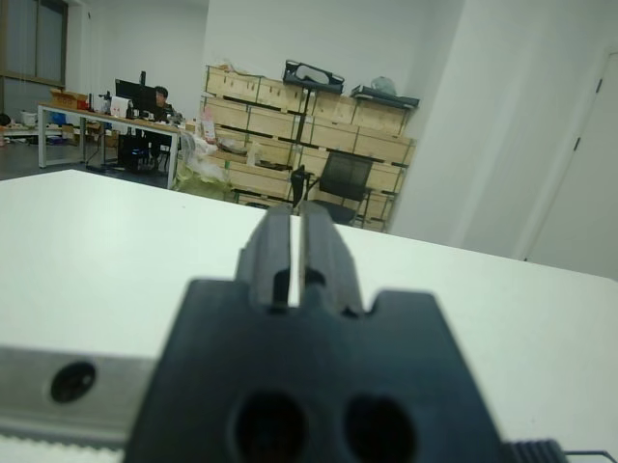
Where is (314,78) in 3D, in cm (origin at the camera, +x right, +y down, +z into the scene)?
(18.2, -143.9, 263.7)

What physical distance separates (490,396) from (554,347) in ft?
0.553

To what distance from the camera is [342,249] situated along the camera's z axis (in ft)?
0.281

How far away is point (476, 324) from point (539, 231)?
8.316ft

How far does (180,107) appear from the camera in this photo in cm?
435.5

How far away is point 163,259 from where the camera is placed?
0.357 meters

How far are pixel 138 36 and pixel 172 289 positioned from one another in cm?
539.0

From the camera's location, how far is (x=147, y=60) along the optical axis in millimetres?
4250

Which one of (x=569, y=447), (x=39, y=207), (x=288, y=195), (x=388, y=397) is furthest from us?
(x=288, y=195)

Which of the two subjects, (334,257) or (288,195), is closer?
(334,257)

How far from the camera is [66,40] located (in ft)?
13.811

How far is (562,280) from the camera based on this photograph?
579 millimetres

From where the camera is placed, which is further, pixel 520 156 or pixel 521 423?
pixel 520 156

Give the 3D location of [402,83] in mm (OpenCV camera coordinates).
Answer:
(1062, -1485, 2806)

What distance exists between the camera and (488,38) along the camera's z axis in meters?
2.016

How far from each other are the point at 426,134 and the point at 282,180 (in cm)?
136.9

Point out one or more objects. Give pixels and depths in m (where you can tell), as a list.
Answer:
- long desk (98, 117)
- seated person (161, 96)
- black office chair (343, 184): 2.354 m
- white wall (319, 43): 2.754 m

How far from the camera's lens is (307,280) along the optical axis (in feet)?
0.244
